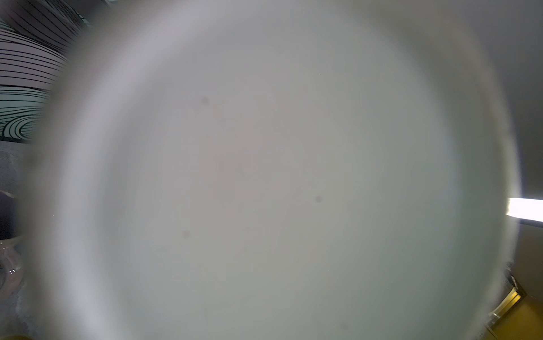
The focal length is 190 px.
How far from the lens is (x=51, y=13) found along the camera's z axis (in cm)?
37.8

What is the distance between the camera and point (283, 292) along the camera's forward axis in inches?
5.02

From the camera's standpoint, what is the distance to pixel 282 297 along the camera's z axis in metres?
0.13

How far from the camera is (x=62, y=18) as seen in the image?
1.295 ft

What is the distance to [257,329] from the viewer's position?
62 mm

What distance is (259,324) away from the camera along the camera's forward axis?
0.06m
